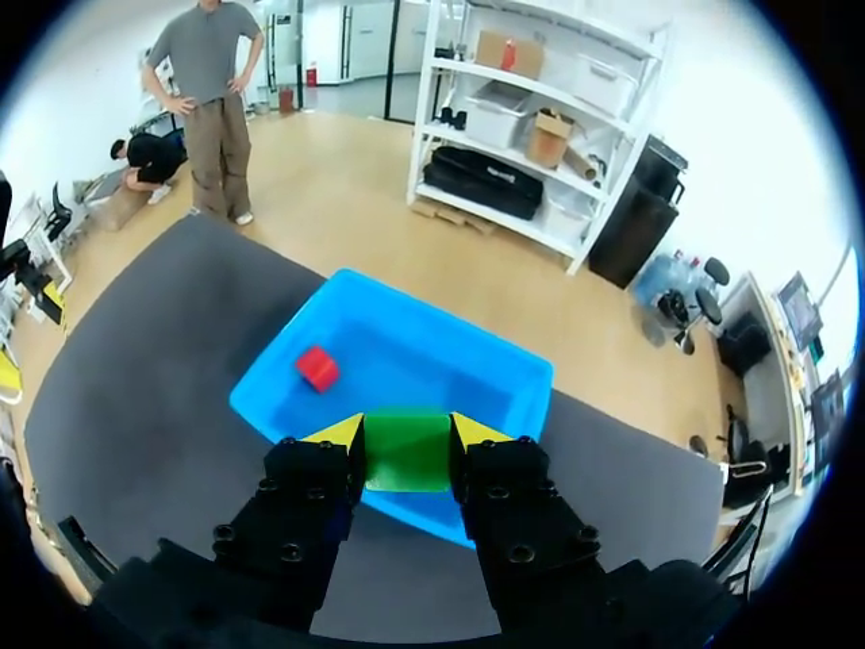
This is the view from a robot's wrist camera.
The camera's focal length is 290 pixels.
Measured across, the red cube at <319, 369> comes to 4.0 centimetres.
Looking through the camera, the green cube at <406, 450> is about 10.3 centimetres away.
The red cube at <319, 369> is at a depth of 25.0 centimetres.
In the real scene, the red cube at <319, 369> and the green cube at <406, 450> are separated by 17.0 centimetres, point to point.
